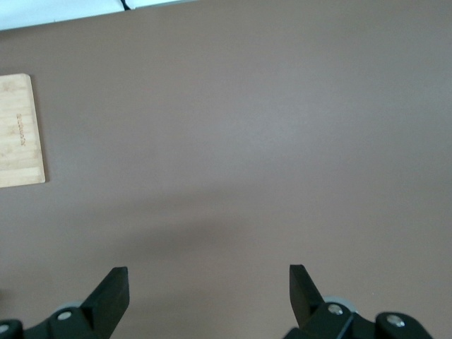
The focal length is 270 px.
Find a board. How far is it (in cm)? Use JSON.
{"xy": [21, 153], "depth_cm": 59.7}
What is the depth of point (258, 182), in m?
0.605
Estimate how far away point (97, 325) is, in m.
0.117
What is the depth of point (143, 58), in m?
0.593
